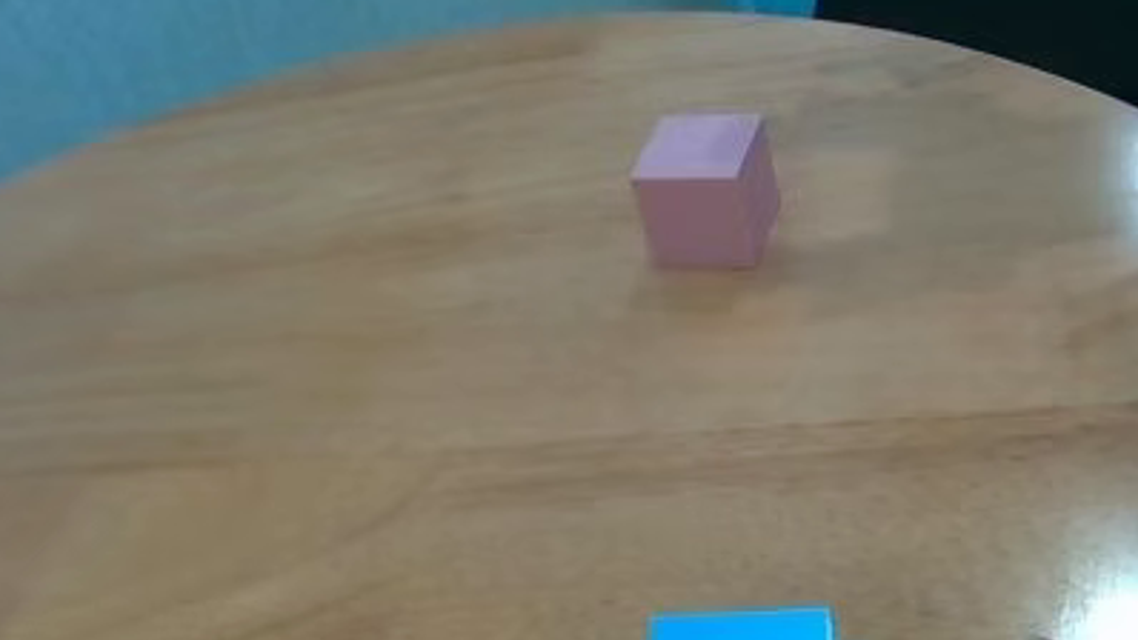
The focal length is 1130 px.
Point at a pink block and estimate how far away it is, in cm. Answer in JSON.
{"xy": [707, 198], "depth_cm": 29.4}
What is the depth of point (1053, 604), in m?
0.214
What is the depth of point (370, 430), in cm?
29.4
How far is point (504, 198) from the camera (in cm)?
36.1
